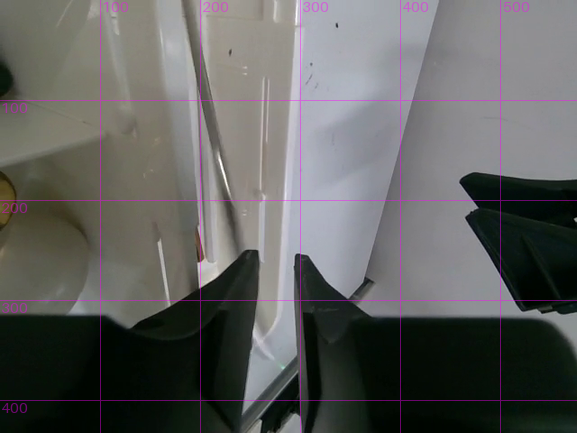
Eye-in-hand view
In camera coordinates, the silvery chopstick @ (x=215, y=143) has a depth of 21.9 centimeters.
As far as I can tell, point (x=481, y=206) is 27.8 centimeters from the camera.
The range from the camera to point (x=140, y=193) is 10.8 centimeters.
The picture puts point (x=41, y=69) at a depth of 11.0 centimeters.
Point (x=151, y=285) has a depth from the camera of 13.3 centimeters.
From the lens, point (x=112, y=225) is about 12.9 centimeters away.
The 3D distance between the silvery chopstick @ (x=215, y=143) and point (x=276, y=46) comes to 7.4 centimeters.
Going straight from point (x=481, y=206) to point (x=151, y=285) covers 25.4 centimeters.
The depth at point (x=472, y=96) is 53.4 centimeters.
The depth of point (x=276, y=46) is 16.8 centimeters.
